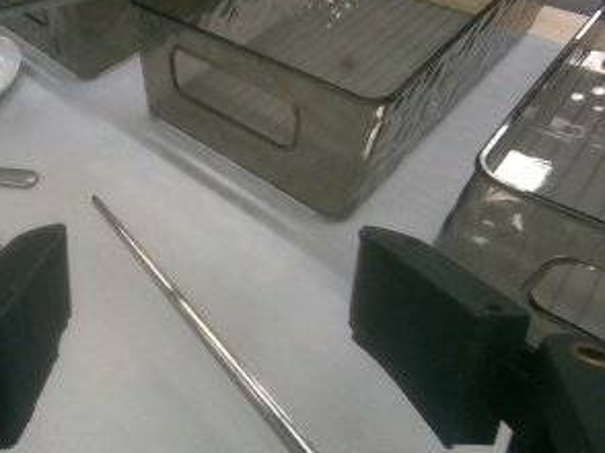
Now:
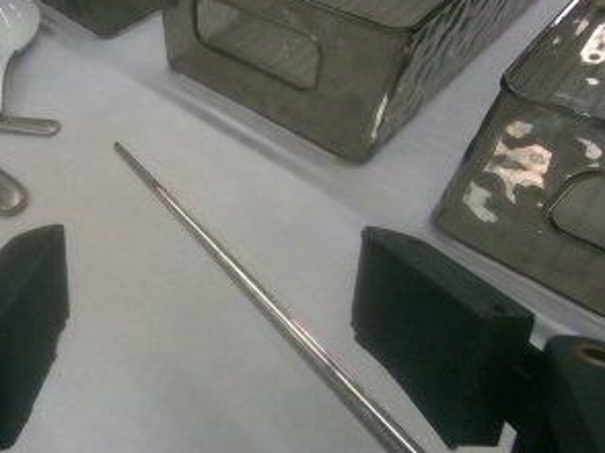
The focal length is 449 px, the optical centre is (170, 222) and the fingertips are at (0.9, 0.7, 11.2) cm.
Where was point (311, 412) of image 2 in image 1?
out of view
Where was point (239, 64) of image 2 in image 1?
[218, 117]
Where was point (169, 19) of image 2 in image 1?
[148, 67]
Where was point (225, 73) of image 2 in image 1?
[204, 122]
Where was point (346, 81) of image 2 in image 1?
[324, 141]
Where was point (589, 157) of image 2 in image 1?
[563, 244]
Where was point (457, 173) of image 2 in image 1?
[439, 239]
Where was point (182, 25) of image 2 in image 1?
[160, 73]
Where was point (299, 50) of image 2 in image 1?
[275, 108]
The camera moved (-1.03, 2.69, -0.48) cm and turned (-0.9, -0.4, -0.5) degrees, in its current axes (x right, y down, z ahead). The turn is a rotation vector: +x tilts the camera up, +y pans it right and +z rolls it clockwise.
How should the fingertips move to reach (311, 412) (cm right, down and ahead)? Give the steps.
Same point in image 1: out of view, so can't triangulate
Depth by eye: about 16.4 cm
Right of the camera = (x - centre x) * depth / focal length = (311 - 170) * 16.4 / 449 = 5.2 cm
Down from the camera = (y - centre y) * depth / focal length = (412 - 222) * 16.4 / 449 = 6.9 cm
Offset = (right, down, depth) - fingertips = (5.2, 6.9, 16.4) - (0.9, 0.7, 11.2) = (4.3, 6.2, 5.2) cm
Would the fingertips close on that exact spot? no
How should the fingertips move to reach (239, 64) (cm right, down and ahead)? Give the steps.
Same point in image 1: (218, 117)
Lens distortion: small
Corrected for the turn = (218, 117) rotated by (0.9, 0.4, 0.5) degrees = (222, 110)
Disparity in y = 110 - 64 = 46 px
Pixels from centre = 110 - 222 = -112 px
Depth = (focal length * move down - pixels from centre * move ahead) / disparity = (449 * 2.69 - (-112) * (-0.48)) / 46 = (1207.81 - 53.76) / 46 = 1154.05 / 46 = 25.1 cm
Right of the camera = (x - centre x) * depth / focal length = (239 - 170) * 25.1 / 449 = 3.9 cm
Down from the camera = (y - centre y) * depth / focal length = (64 - 222) * 25.1 / 449 = -8.8 cm
Offset = (right, down, depth) - fingertips = (3.9, -8.8, 25.1) - (0.9, 0.7, 11.2) = (3.0, -9.5, 13.9) cm
Would the fingertips close on that exact spot? no
